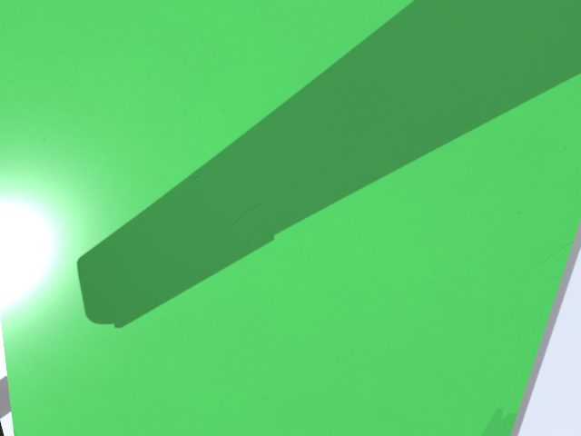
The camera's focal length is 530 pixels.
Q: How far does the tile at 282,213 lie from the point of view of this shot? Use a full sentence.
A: In this image, the depth of the tile at 282,213 is roughly 9.2 centimeters.
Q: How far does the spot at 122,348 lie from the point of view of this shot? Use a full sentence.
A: In this image, the depth of the spot at 122,348 is roughly 10.4 centimeters.
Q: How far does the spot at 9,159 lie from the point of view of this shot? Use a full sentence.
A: In this image, the depth of the spot at 9,159 is roughly 9.1 centimeters.
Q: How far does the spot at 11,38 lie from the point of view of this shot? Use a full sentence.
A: In this image, the depth of the spot at 11,38 is roughly 8.3 centimeters.
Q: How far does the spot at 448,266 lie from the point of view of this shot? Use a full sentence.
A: In this image, the depth of the spot at 448,266 is roughly 9.5 centimeters.
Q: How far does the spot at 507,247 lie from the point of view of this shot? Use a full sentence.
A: In this image, the depth of the spot at 507,247 is roughly 9.3 centimeters.
